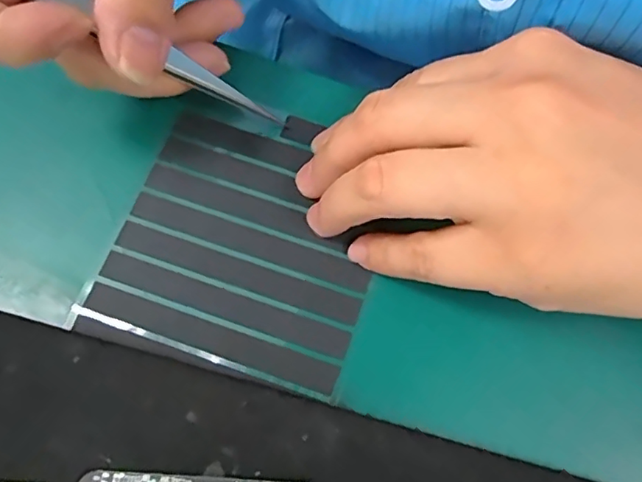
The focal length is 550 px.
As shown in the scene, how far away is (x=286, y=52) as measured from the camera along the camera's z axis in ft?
0.944

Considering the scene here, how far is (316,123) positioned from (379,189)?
7.1cm

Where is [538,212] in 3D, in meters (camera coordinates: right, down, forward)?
(0.055, -0.007, 0.139)

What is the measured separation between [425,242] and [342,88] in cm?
8.7

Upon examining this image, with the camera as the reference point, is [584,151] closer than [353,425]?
Yes

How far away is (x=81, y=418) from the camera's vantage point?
0.562 ft

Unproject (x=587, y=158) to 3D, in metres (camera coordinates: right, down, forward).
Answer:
(0.067, -0.021, 0.138)

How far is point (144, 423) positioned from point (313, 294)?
0.069 metres

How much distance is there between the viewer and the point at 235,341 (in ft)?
0.641

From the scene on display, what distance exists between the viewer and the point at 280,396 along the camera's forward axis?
0.175 m

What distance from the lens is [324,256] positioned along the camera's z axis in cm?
20.1

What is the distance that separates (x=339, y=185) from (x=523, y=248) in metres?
0.059

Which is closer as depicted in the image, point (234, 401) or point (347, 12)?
point (234, 401)

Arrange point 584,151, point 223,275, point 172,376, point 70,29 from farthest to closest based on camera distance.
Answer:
point 223,275, point 172,376, point 70,29, point 584,151

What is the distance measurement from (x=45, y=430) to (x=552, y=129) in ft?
0.551

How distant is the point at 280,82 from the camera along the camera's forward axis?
226 mm

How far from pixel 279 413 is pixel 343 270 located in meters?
0.055

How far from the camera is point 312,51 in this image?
0.912 ft

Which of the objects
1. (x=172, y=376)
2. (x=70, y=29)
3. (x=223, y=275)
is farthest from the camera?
(x=223, y=275)

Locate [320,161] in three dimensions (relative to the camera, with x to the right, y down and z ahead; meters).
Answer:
(0.000, -0.027, 0.192)

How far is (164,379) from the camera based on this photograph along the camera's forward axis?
0.179m

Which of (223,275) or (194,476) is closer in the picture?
(194,476)

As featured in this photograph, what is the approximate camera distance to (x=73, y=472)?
16.5cm
